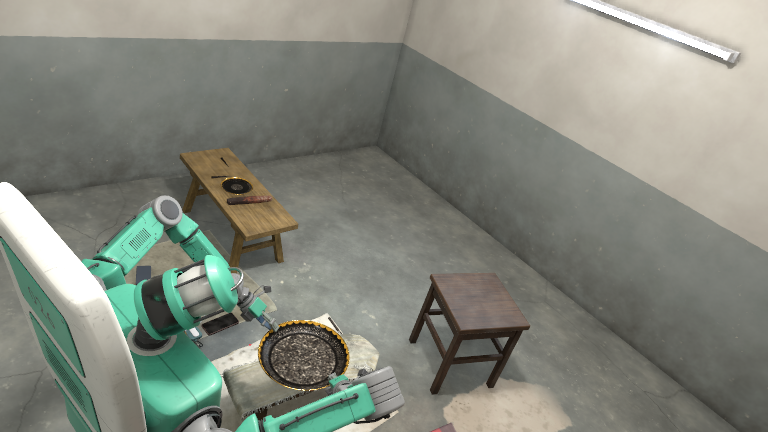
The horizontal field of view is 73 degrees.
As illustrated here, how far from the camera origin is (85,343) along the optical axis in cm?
77.2

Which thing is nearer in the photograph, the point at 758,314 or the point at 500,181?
the point at 758,314

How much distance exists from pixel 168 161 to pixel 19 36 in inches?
41.67

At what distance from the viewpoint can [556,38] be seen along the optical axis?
3.04 metres

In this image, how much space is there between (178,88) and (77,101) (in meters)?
0.54

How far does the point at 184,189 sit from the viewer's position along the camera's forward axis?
3.29 m

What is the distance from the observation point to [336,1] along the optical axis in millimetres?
3427

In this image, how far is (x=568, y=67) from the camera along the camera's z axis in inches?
118.66

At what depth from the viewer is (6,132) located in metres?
2.65

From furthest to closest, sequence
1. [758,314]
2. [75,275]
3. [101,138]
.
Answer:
[101,138], [758,314], [75,275]

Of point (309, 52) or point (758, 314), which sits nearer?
point (758, 314)

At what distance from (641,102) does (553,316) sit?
1313 millimetres

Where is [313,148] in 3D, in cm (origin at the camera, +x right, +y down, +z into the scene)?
(-55.2, -52.8, 404.2)

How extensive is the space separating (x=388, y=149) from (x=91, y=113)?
2.24 meters

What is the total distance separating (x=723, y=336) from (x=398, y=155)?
2.56m

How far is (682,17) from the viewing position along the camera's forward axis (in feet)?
8.27

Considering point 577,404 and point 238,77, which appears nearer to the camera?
point 577,404

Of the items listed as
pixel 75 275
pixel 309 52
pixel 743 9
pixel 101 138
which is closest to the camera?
pixel 75 275

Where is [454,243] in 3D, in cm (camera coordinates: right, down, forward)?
(48.0, 18.7, 351.5)

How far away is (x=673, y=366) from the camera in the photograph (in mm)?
2891

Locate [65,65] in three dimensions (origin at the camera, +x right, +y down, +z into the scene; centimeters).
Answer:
(-163.2, -77.1, 264.5)

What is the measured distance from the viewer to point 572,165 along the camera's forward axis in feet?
10.22

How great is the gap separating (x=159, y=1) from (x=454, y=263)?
227.0cm
